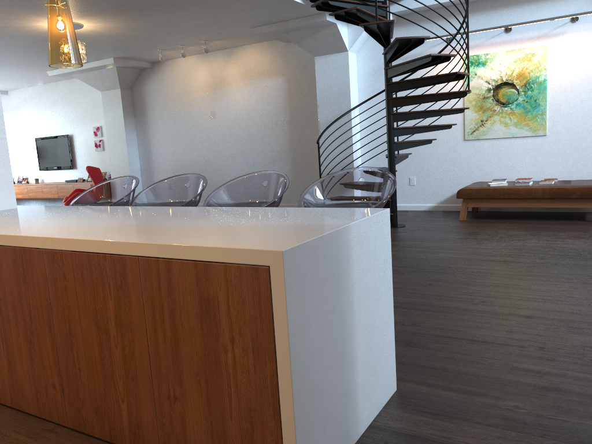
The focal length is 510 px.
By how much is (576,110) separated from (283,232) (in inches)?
254

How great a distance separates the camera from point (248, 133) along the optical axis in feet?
31.4

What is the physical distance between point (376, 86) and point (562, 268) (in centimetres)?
476

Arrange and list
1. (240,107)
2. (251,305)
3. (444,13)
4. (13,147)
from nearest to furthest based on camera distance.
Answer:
(251,305) → (444,13) → (240,107) → (13,147)

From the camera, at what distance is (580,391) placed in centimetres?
228

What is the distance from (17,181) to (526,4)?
12.2 m

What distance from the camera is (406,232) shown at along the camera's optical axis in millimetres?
6366

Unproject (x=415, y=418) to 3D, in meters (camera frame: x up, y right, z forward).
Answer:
(-0.82, 0.50, 2.15)

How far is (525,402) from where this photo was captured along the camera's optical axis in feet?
7.27

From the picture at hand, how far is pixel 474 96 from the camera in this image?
744 centimetres

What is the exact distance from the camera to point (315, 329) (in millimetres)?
1697

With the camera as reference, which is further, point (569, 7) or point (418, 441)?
point (569, 7)

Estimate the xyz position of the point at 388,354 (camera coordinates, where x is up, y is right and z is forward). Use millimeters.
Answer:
(-595, 416, 2300)

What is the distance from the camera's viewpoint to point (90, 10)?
21.1 ft

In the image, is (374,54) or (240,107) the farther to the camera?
(240,107)

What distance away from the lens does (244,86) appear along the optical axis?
9449mm

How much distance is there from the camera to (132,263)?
186 cm

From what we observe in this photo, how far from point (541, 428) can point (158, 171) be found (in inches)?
389

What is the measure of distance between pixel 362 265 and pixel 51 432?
1532 mm

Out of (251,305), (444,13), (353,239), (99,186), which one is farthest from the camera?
(444,13)

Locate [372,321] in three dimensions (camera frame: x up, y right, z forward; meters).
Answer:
(-0.41, 0.31, 2.12)

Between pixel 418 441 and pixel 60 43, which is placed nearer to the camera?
pixel 418 441

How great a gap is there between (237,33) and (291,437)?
304 inches
